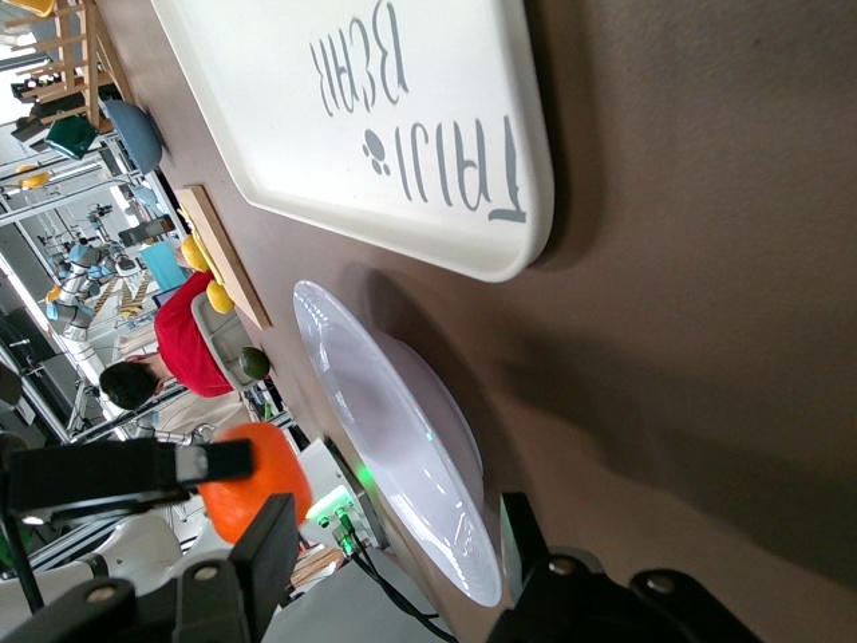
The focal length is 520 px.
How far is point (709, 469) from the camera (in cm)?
14.0
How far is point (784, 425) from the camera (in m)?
0.114
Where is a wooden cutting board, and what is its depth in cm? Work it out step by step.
Location: (204, 217)
Endpoints: (187, 187), (257, 326)
Size in pixels = √((257 - 187)² + (326 - 187)²) = 156 px
Real size ≈ 24.1 cm
Distance = focal length · real size / size in pixels = 520 · 24.1 / 156 = 80.3 cm
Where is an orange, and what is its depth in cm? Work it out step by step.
Location: (233, 501)
Endpoints: (202, 497), (299, 465)
Size in pixels = √((299 - 202)² + (497 - 465)²) = 102 px
Real size ≈ 6.2 cm
Distance = focal length · real size / size in pixels = 520 · 6.2 / 102 = 31.6 cm
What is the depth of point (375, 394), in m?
0.371
